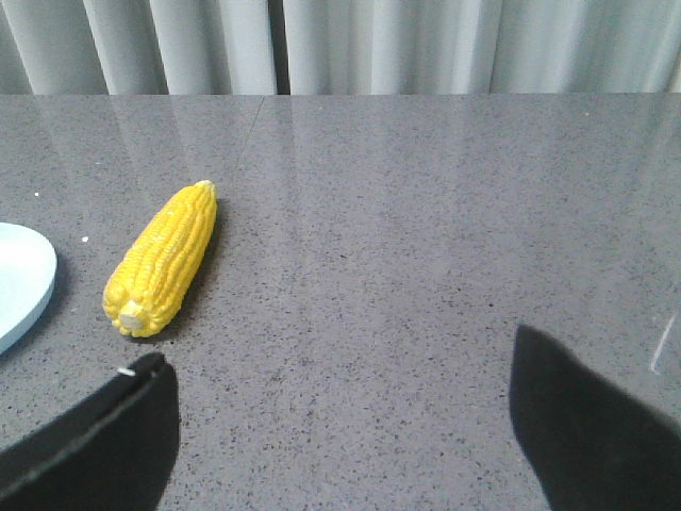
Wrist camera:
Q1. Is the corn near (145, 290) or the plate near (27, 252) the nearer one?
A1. the corn

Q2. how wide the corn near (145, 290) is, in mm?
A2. Around 47 mm, I'd say.

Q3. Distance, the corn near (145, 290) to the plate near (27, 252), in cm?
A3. About 15.5 cm.

